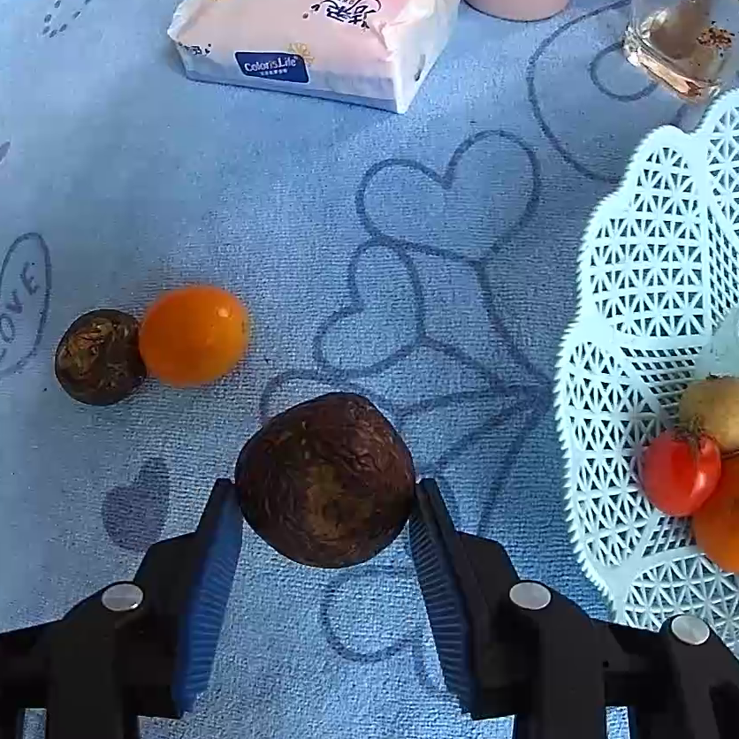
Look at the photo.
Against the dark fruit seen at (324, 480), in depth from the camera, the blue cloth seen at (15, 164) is farther.
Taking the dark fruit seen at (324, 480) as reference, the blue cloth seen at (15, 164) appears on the left side in the photo.
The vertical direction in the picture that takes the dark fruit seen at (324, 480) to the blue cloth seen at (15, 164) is up.
